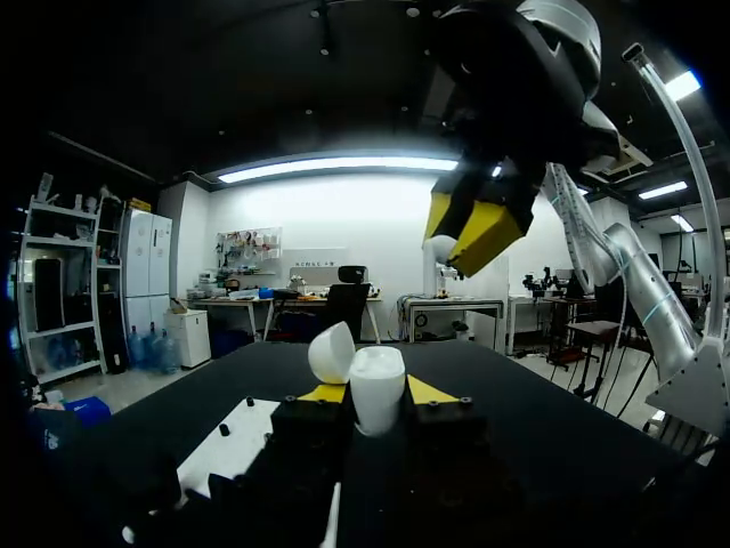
(1) Going by depth from the camera, is the white earbud case near <376, 387> the nearer one relative to point <380, 101>?
Solution: Yep.
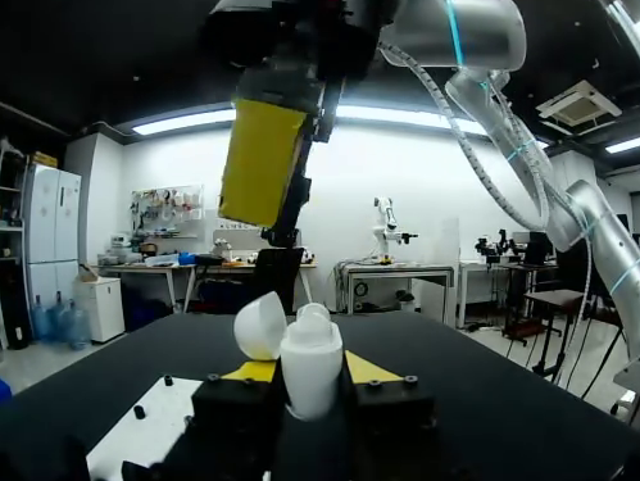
(2) Going by depth from the camera, is point <454, 325> the nearer one relative to point <330, 180>?
Solution: Yep.
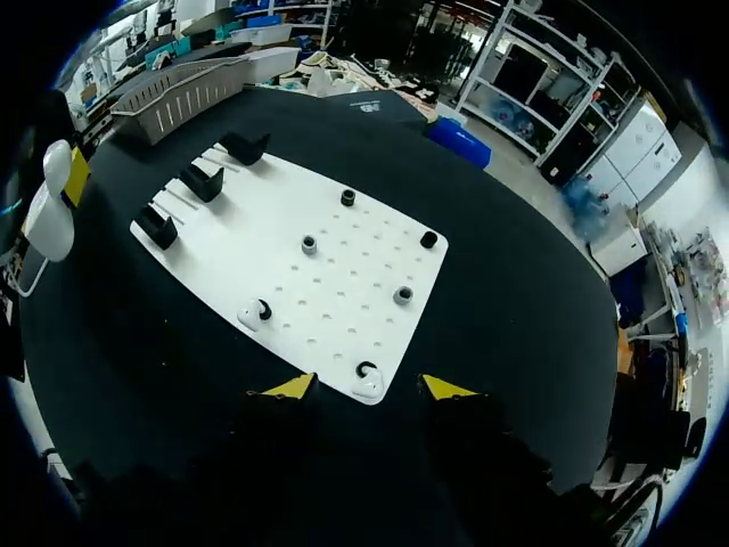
(3) Going by depth from the camera, is point <471, 384> the nearer one relative to point <369, 79>?
Solution: Yep.
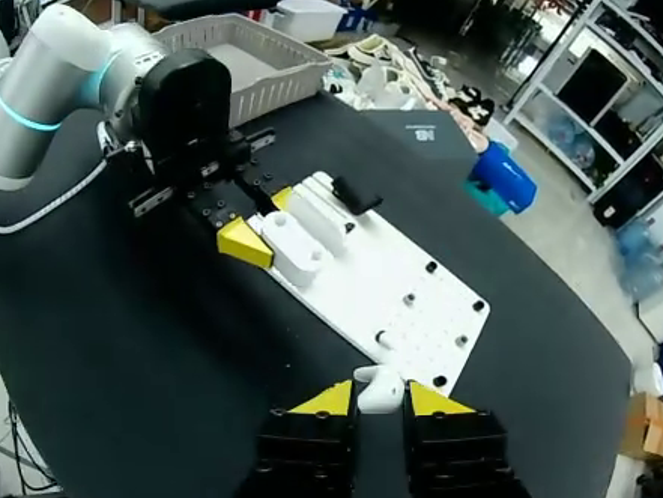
(4) Going by depth from the camera, is point <560, 39> the nearer one relative to the white board near <406, 294>?
Solution: Nope.
